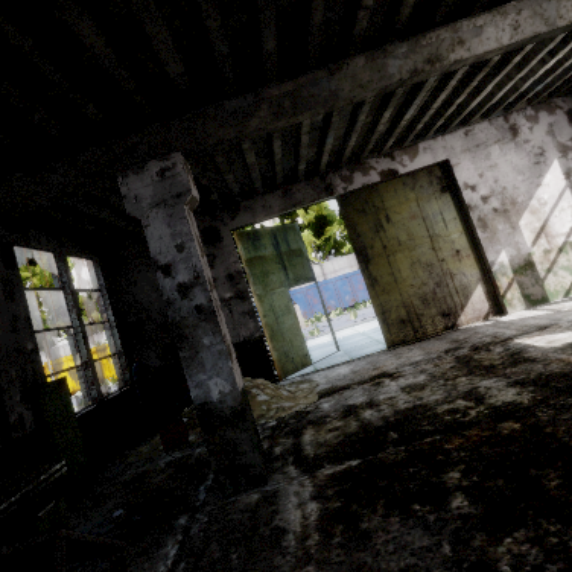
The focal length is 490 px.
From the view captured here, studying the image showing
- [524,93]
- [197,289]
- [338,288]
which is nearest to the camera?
[197,289]

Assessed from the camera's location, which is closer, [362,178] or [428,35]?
[428,35]

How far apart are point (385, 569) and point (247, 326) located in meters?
8.57

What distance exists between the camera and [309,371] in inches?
509

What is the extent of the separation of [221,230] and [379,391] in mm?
5677

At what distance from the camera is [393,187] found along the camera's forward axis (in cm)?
1219

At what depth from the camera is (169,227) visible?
5.63m

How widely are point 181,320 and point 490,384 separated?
4198mm

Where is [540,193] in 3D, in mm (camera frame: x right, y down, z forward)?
(5911, -2218, 11887)

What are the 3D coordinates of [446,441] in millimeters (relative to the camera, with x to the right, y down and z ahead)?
(1616, 1566, 5353)

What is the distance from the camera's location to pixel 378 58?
18.6ft

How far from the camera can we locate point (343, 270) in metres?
38.9

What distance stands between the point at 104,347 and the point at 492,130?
27114 mm

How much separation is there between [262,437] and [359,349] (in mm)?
7081

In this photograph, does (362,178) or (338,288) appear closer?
(362,178)

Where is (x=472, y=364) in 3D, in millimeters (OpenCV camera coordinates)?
(2932, 1202, 8258)

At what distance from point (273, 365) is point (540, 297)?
20.9ft

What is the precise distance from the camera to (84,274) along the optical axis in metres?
71.6

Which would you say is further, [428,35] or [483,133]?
[483,133]

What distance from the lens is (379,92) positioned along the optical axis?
5.94 m

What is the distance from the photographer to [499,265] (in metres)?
11.9

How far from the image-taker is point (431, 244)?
12162 millimetres

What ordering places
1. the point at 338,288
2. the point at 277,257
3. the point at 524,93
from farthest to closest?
the point at 338,288, the point at 277,257, the point at 524,93
